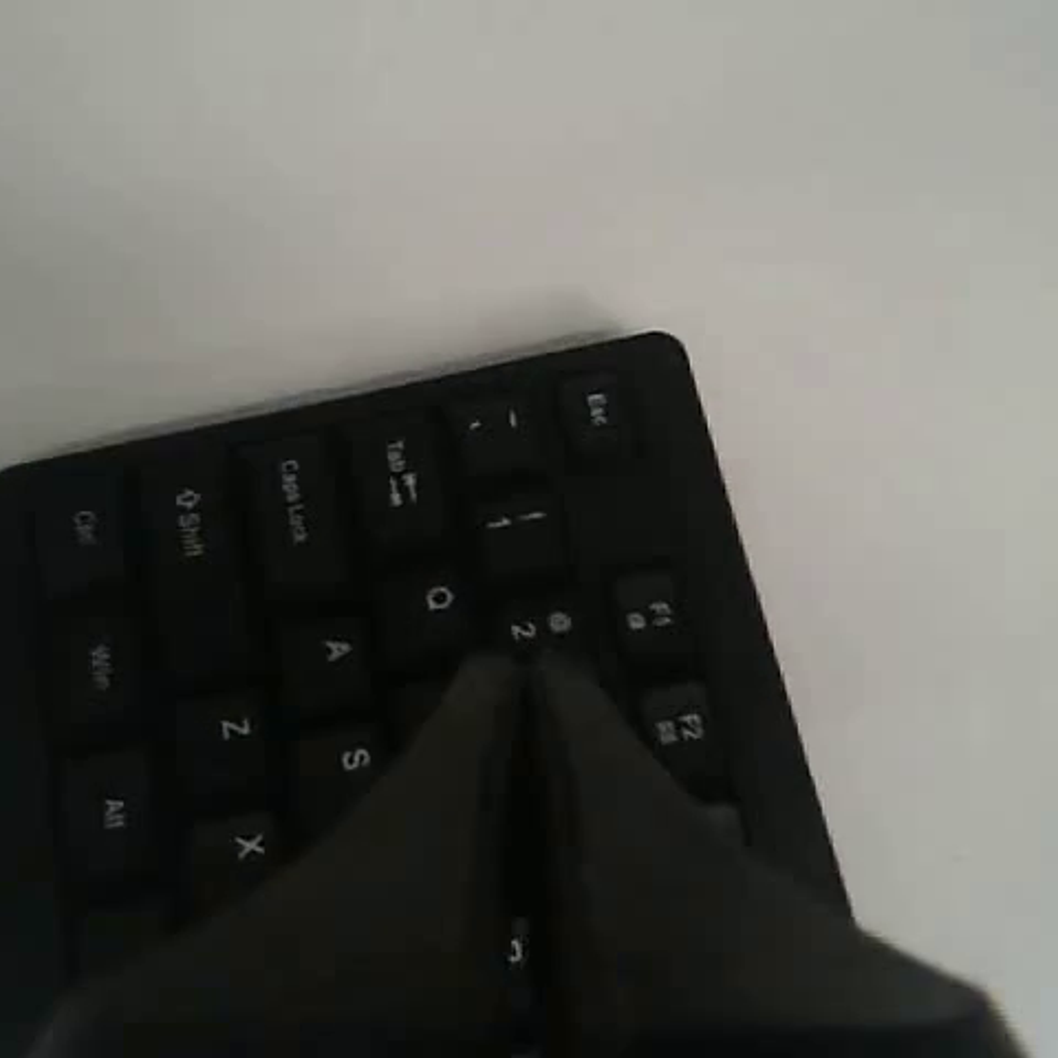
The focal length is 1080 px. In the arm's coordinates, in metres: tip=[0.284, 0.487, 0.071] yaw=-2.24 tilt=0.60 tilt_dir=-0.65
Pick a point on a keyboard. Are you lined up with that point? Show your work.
Keyboard: pixel (225, 616)
Going straight down, the gripper lands at: (515, 778)
Error right in the picture ≈ -0.050 m
Error up in the picture ≈ 0.027 m
Picture right, in the arm's axes = (cos(yaw), sin(yaw)) = (cos(-2.24), sin(-2.24)) = (-0.620, -0.784)
Picture up, in the arm's axes = (-sin(yaw), cos(yaw)) = (0.784, -0.620)
Move = error right × picture right + error up × picture up = -0.050 × (-0.620, -0.784) + 0.027 × (0.784, -0.620) = (0.052, 0.022) m
Target = tip + move = (0.284, 0.487) + (0.052, 0.022) = (0.336, 0.509) m
Length of the move = √(0.052² + 0.022²) = 0.056 m
Lined up (within 0.02 m)? 0.056 ≥ 0.02, so no
